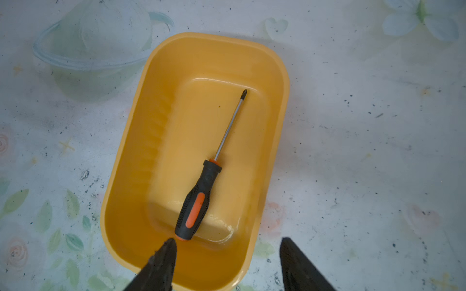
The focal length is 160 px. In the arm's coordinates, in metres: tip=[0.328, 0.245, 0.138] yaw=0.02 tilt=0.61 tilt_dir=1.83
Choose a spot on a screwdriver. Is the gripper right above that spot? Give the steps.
Screwdriver: at (195, 207)
Going straight down, the gripper lands at: (242, 205)
Error right in the picture ~ -0.054 m
Error up in the picture ~ 0.001 m
Picture right, in the arm's axes = (cos(yaw), sin(yaw)) = (cos(0.02), sin(0.02)) = (1.000, 0.020)
Picture up, in the arm's axes = (-sin(yaw), cos(yaw)) = (-0.020, 1.000)
Move = error right * picture right + error up * picture up = -0.054 * (1.000, 0.020) + 0.001 * (-0.020, 1.000) = (-0.054, 0.000) m
Goal = tip + move = (0.328, 0.245) + (-0.054, 0.000) = (0.274, 0.245) m
Distance to move = sqrt((-0.054)**2 + 0.000**2) = 0.054 m
Lined up (within 0.02 m)? 0.054 >= 0.02, so no
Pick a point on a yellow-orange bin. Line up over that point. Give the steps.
Yellow-orange bin: at (199, 71)
Going straight down, the gripper lands at: (242, 205)
Error right in the picture ~ -0.057 m
Error up in the picture ~ 0.172 m
Picture right, in the arm's axes = (cos(yaw), sin(yaw)) = (cos(0.02), sin(0.02)) = (1.000, 0.020)
Picture up, in the arm's axes = (-sin(yaw), cos(yaw)) = (-0.020, 1.000)
Move = error right * picture right + error up * picture up = -0.057 * (1.000, 0.020) + 0.172 * (-0.020, 1.000) = (-0.060, 0.171) m
Goal = tip + move = (0.328, 0.245) + (-0.060, 0.171) = (0.268, 0.416) m
Distance to move = sqrt((-0.060)**2 + 0.171**2) = 0.181 m
Lined up before moving (within 0.02 m)? 0.181 >= 0.02, so no
